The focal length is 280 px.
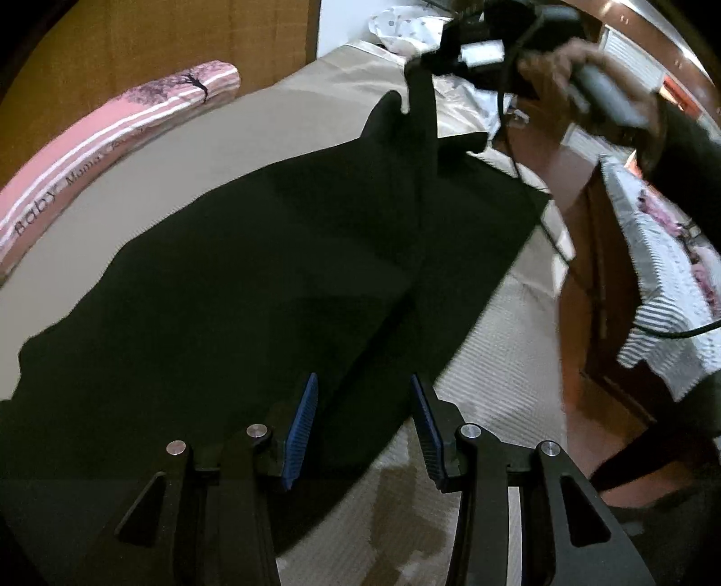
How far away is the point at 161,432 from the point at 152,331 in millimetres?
64

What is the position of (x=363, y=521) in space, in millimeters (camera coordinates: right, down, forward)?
(1, 104, 103)

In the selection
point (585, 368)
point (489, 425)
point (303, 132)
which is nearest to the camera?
point (489, 425)

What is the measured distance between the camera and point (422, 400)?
9.5 cm

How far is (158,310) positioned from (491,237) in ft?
0.854

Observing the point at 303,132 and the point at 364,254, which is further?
the point at 303,132

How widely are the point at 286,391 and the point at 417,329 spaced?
0.082m

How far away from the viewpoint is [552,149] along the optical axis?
90.59 inches

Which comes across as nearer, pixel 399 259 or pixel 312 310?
pixel 312 310

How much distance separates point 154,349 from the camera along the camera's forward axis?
0.131 m

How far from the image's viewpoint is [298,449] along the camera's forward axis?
8.1 centimetres

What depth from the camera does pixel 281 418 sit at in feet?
0.276

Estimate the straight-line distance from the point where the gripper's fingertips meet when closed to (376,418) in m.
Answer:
0.024

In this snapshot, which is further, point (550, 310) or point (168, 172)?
point (168, 172)

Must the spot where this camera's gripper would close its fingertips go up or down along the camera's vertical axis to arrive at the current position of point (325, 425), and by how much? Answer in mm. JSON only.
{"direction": "down", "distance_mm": 25}

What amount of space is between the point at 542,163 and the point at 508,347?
275.4 centimetres

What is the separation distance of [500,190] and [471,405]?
0.788 ft

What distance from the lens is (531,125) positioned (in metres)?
2.539

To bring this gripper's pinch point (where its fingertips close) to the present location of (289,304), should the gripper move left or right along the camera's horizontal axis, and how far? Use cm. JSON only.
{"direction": "left", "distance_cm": 4.2}

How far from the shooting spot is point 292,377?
0.135m

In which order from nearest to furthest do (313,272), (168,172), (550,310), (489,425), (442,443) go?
(442,443)
(489,425)
(313,272)
(550,310)
(168,172)

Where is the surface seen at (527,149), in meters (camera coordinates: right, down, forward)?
(1.628, -1.535, 2.067)

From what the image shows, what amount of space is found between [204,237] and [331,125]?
0.273 m

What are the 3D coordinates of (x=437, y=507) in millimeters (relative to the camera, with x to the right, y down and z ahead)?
(38, 102, 109)

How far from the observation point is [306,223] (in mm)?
188

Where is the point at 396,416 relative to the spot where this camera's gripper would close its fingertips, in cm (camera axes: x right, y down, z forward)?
(1.8, 2.3, 0.3)

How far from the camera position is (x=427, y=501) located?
0.111 m
